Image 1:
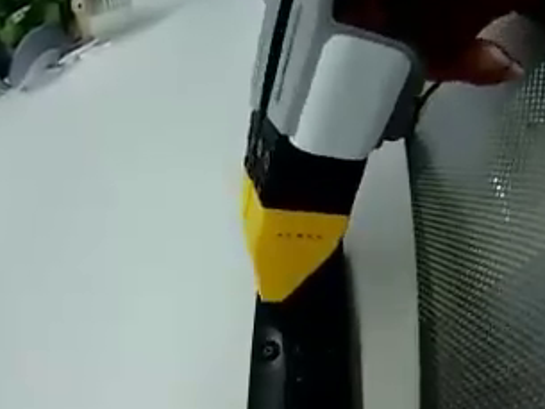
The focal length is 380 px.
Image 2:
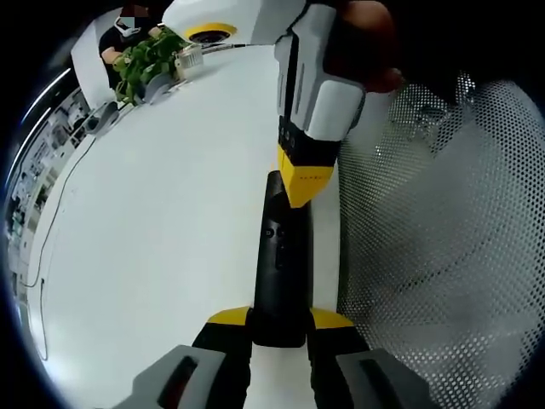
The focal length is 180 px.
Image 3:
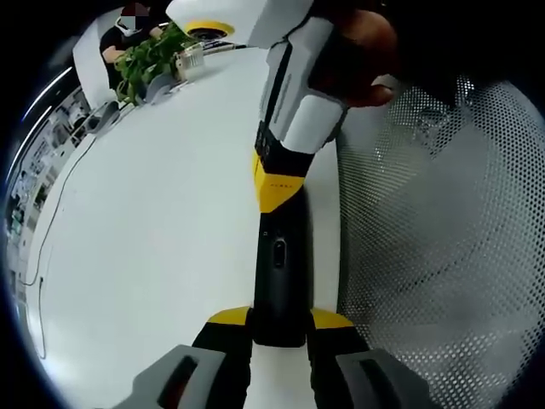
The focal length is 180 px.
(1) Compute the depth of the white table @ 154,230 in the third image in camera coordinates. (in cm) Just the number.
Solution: 15.2
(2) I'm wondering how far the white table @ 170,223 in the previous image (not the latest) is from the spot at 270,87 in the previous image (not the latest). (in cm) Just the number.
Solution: 32.3
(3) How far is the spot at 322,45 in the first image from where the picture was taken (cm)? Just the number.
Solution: 7.4
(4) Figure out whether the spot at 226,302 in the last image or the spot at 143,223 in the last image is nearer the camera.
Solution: spot at 226,302 in the last image
